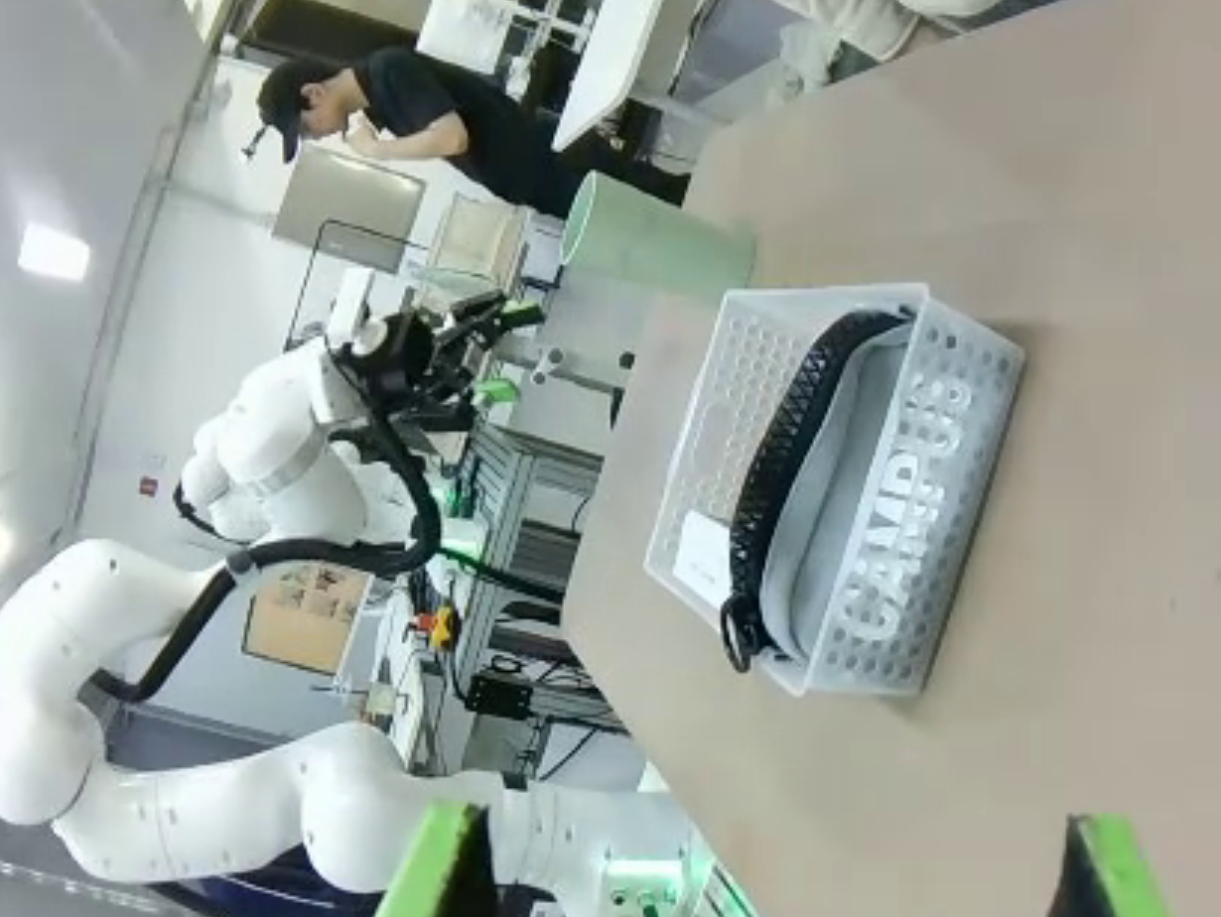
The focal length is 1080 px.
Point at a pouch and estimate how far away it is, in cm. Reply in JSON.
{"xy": [832, 480], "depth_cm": 57.4}
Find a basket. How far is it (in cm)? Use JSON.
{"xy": [963, 462], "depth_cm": 54.6}
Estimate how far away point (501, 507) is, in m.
2.574
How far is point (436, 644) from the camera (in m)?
2.594
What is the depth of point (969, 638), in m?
0.536
